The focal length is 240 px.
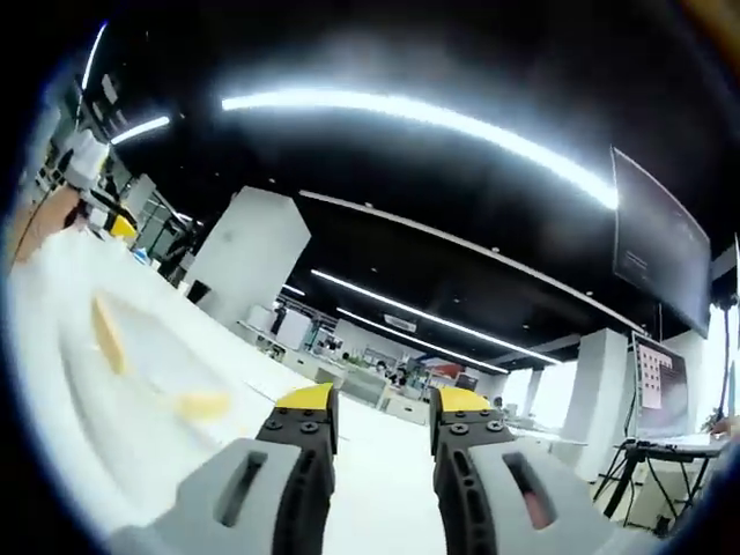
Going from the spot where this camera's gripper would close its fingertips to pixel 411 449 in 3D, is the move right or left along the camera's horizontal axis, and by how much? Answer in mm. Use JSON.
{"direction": "right", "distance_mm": 59}

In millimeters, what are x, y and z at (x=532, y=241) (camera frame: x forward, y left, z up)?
(2415, -1714, 478)

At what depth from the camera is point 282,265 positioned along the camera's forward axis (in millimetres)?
3725

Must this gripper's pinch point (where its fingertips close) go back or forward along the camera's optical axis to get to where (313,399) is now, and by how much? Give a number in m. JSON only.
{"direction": "back", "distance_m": 0.038}

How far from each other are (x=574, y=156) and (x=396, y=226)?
2.375 meters

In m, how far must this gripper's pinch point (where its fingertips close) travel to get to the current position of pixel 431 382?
5.042

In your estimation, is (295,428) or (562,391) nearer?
(295,428)

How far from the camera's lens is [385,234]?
11.419 feet

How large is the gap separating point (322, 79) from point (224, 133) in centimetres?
203.5

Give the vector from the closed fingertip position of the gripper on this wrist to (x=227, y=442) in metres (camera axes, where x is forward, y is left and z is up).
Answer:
(0.070, 0.197, -0.134)

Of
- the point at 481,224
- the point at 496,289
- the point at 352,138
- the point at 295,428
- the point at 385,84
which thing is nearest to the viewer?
the point at 295,428

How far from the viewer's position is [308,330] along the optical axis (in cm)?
273.9

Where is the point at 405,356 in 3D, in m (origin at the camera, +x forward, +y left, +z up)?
(4.858, -0.444, -1.529)

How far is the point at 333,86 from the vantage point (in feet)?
5.139

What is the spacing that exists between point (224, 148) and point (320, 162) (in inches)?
71.01

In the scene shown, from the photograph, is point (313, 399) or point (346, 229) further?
point (346, 229)

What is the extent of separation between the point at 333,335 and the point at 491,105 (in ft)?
15.761

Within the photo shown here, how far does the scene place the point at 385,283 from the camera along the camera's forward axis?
4.793 m

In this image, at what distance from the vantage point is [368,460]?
0.354 meters

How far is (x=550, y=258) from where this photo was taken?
2.470m

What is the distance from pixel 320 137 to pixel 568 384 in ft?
19.776

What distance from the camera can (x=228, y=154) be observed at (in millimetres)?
2860

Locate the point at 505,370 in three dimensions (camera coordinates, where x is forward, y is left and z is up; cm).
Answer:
(484.3, -279.9, -202.1)

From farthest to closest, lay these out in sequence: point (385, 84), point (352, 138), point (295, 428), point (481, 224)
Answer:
point (481, 224) > point (352, 138) > point (385, 84) > point (295, 428)

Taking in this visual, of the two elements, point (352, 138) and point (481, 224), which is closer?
point (352, 138)

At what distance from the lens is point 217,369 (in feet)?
1.461

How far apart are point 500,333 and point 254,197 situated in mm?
5350
